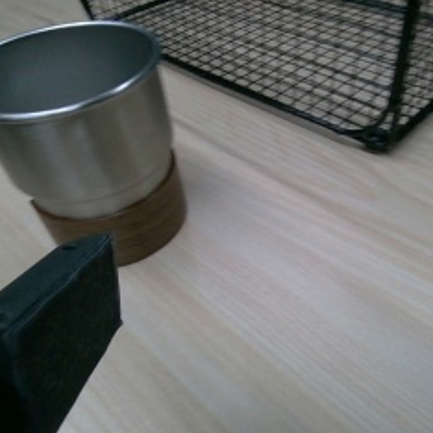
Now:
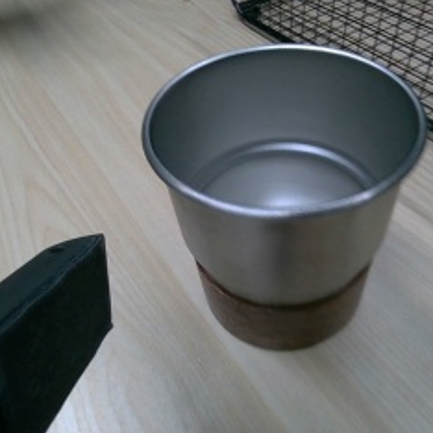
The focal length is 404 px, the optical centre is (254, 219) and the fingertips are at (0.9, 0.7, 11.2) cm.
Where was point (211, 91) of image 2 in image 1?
[16, 64]
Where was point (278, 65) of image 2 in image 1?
[65, 41]
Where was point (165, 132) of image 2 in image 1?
out of view
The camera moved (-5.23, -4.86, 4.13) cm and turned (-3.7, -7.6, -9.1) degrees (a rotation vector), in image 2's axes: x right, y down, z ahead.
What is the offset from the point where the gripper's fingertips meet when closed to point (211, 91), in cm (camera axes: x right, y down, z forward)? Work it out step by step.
In image 1: (16, 64)
Lens distortion: small
Corrected for the turn = (16, 64) rotated by (3.7, 7.6, 9.1) degrees = (105, 13)
Disparity in x = 105 − 211 = -106 px
Pixels from centre = 105 − 254 = -149 px
Depth = (focal length × move right − pixels from centre × move ahead) ÷ disparity = (404 × (-5.23) − (-149) × 4.13) ÷ (-106) = (-2112.92 − (-615.37)) ÷ (-106) = -1497.55 ÷ (-106) = 14.1 cm
Right of the camera = (x − centre x) × depth ÷ focal length = (211 − 254) × 14.1 ÷ 404 = -1.5 cm
Down from the camera = (y − centre y) × depth ÷ focal length = (91 − 219) × 14.1 ÷ 404 = -4.5 cm
Offset = (right, down, depth) − fingertips = (-1.5, -4.5, 14.1) − (0.9, 0.7, 11.2) = (-2.4, -5.2, 2.9) cm
Is that point where the fingertips would close? no
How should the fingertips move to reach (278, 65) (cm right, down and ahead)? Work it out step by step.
In image 1: (65, 41)
Lens distortion: small
Corrected for the turn = (65, 41) rotated by (3.7, 7.6, 9.1) degrees = (153, -5)
Disparity in x = 153 − 278 = -125 px
Pixels from centre = 153 − 254 = -101 px
Depth = (focal length × move right − pixels from centre × move ahead) ÷ disparity = (404 × (-5.23) − (-101) × 4.13) ÷ (-125) = (-2112.92 − (-417.13)) ÷ (-125) = -1695.79 ÷ (-125) = 13.6 cm
Right of the camera = (x − centre x) × depth ÷ focal length = (278 − 254) × 13.6 ÷ 404 = 0.8 cm
Down from the camera = (y − centre y) × depth ÷ focal length = (65 − 219) × 13.6 ÷ 404 = -5.2 cm
Offset = (right, down, depth) − fingertips = (0.8, -5.2, 13.6) − (0.9, 0.7, 11.2) = (-0.1, -5.9, 2.4) cm
Is that point where the fingertips would close? no
